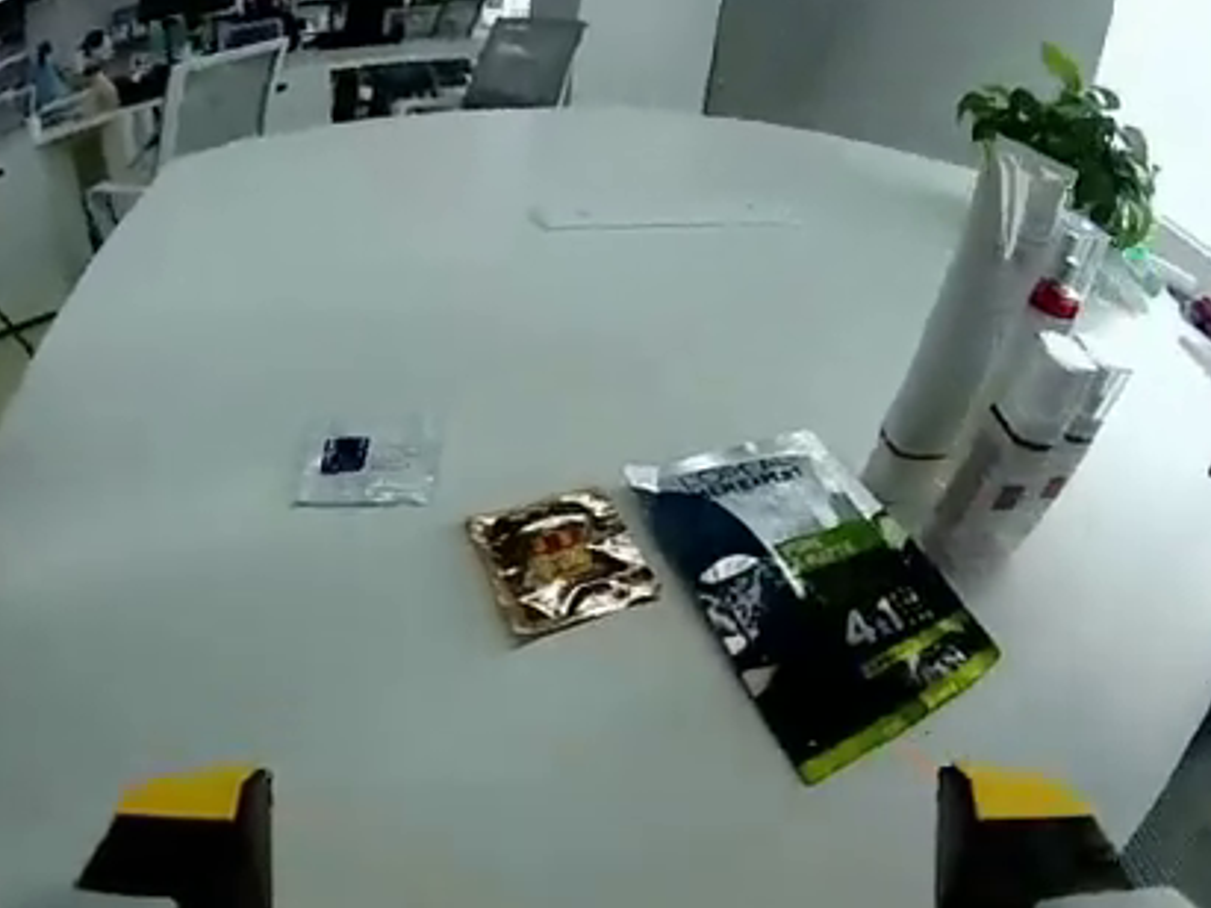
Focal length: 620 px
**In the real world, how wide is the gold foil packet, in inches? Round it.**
2

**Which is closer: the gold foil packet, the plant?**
gold foil packet

